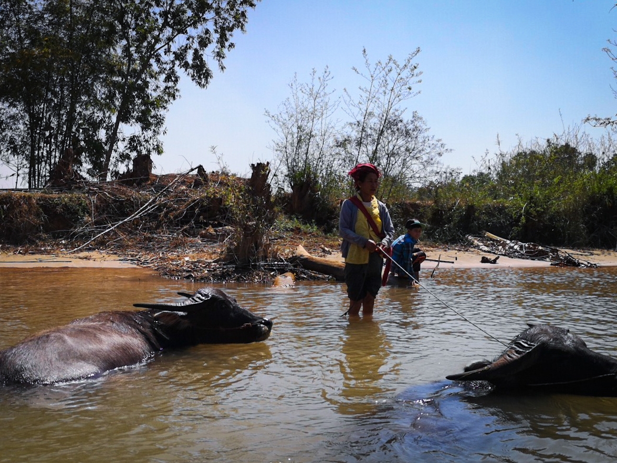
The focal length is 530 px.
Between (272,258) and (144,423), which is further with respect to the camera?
(272,258)

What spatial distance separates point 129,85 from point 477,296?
42.2ft

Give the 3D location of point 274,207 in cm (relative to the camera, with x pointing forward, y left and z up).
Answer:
(1006, 63, 44)

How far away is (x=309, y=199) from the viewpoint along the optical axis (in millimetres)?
15049

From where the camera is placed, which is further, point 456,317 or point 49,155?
point 49,155

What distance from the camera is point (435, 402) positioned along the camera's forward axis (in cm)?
348

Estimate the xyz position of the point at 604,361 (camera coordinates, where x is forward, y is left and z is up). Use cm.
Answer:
(345, -193, -85)

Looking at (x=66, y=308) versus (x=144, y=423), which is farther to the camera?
(x=66, y=308)

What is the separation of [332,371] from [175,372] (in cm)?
123

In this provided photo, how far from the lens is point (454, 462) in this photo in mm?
2607

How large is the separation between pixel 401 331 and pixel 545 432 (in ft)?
8.64

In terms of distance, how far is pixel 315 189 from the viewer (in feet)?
49.9

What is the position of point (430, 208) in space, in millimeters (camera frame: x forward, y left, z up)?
(15408, -3549, 654)

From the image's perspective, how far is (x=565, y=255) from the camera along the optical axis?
12.9 m

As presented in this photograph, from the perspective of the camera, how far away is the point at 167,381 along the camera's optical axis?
3.95 metres

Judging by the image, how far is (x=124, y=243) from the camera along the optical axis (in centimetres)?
1172

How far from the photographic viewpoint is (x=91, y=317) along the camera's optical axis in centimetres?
464

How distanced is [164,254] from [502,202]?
9906mm

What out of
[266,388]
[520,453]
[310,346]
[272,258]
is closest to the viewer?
[520,453]

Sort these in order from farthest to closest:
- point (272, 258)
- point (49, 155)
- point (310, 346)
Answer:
point (49, 155), point (272, 258), point (310, 346)

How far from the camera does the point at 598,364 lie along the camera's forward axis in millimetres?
3452

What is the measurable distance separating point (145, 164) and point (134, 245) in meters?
3.93

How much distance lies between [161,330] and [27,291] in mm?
3647
